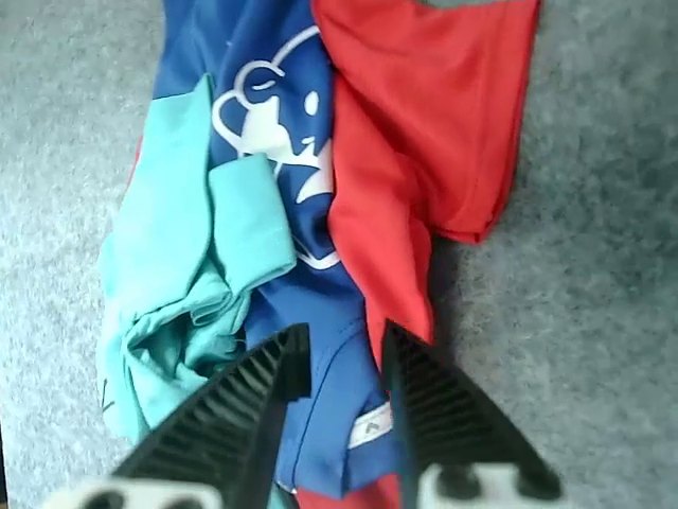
Order pixel <54, 282> and pixel <620, 473> by distance to the camera: which is closest? pixel <620, 473>
Compare pixel <476, 368> with pixel <403, 381>: which one is closer to the camera? pixel <403, 381>
So how far away from us is pixel <540, 446> in this picture? 0.19m
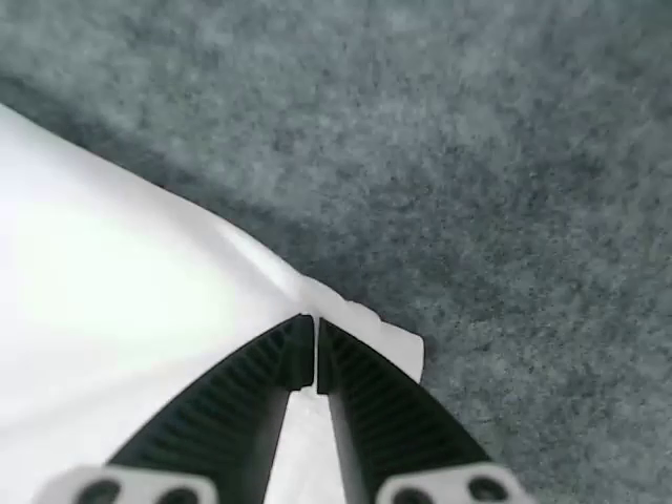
Order pixel <190, 257> and pixel <610, 378> by distance to the camera: which is closest? pixel <190, 257>
Compare pixel <335, 271> with pixel <90, 480>: which one is closer to the camera? pixel <90, 480>
So how far away from us is pixel <459, 174> in this picture? 0.13m
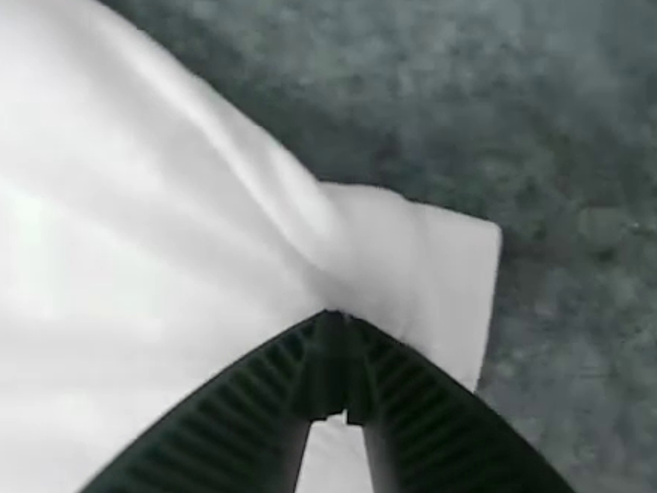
Compare pixel <475, 157> with pixel <18, 444>: which one is closer to the camera? pixel <475, 157>
So how far away from us is pixel <65, 35> in this picture? 0.10m
